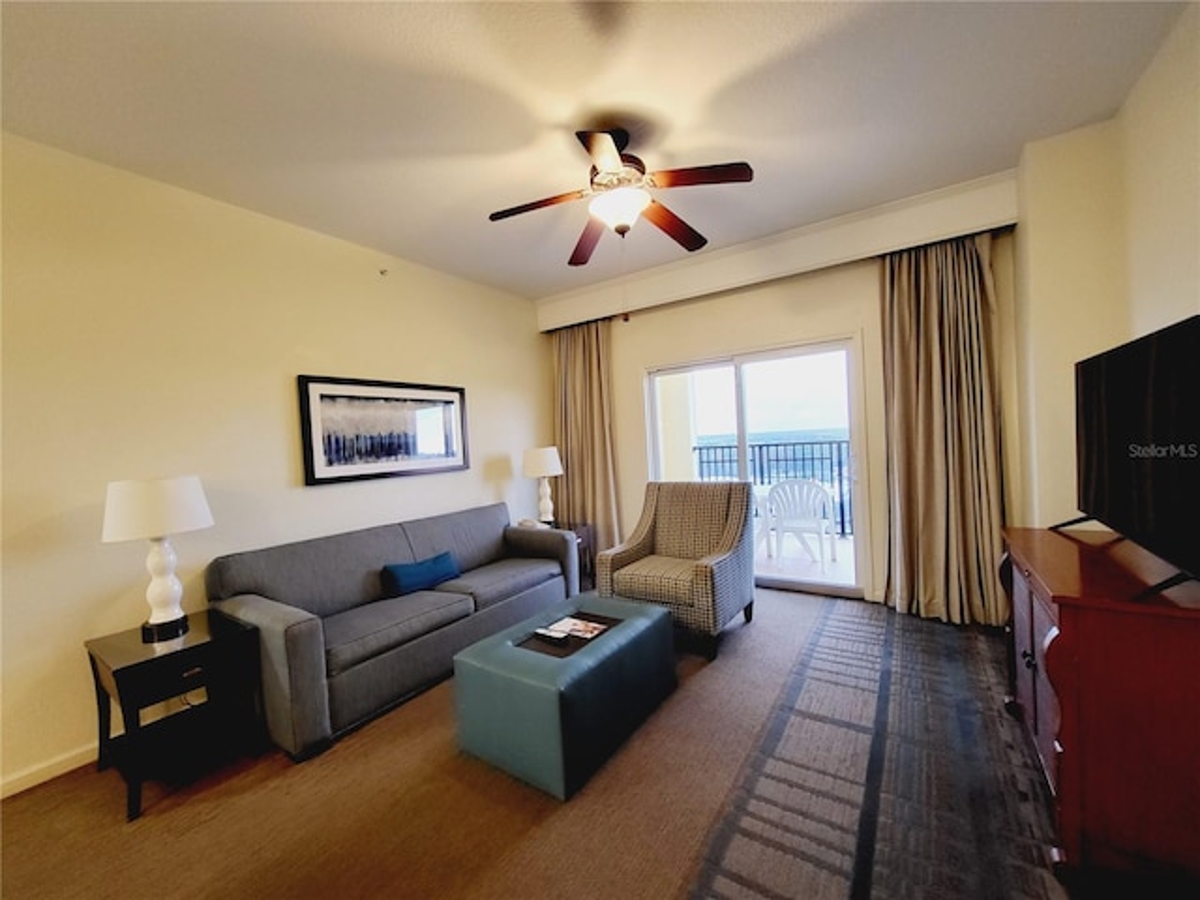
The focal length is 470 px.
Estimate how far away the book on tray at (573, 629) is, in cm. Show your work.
Endpoints: (544, 627), (605, 630)
True span ~ 28.5 cm
Span in the image = sqrt((605 - 544)**2 + (630 - 627)**2) = 61 px
Distance from the camera = focal length * true span / span in the image = 470 * 28.5 / 61 = 219.6 cm
